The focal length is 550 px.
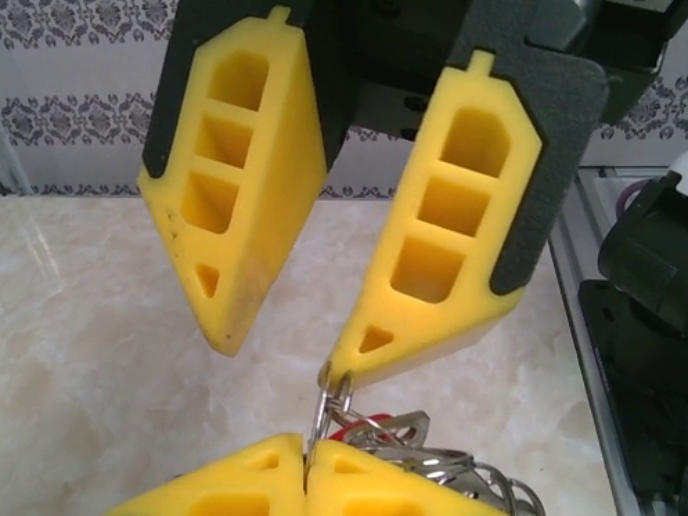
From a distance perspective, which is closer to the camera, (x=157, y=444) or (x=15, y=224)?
(x=157, y=444)

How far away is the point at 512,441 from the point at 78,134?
2.168ft

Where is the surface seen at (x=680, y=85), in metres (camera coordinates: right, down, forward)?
(0.348, -0.179, 0.590)

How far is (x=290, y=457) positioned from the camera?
0.08m

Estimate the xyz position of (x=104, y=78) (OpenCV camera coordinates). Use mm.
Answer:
(-303, -228, 667)

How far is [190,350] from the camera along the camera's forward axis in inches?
18.18

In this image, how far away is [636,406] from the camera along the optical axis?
0.39 metres

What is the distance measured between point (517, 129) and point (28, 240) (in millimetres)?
661

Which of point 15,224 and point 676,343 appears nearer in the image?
point 676,343

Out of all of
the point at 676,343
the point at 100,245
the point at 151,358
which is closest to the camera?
the point at 676,343

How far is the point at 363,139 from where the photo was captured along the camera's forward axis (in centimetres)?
67.0

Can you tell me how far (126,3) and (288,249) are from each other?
0.60 m

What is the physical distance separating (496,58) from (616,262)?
29.6 cm

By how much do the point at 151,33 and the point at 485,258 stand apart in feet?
2.11

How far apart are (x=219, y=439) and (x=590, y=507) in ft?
0.81

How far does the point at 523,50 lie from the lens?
0.302 feet

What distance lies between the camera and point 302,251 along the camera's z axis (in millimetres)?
566

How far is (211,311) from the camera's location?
0.10 meters

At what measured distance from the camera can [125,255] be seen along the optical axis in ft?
1.90

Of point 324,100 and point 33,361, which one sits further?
point 33,361

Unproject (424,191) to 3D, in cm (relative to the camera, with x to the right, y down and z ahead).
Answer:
(1.3, -1.1, 9.4)

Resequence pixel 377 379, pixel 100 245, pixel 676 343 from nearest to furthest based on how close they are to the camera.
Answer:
pixel 377 379
pixel 676 343
pixel 100 245

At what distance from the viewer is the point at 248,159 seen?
0.10 m
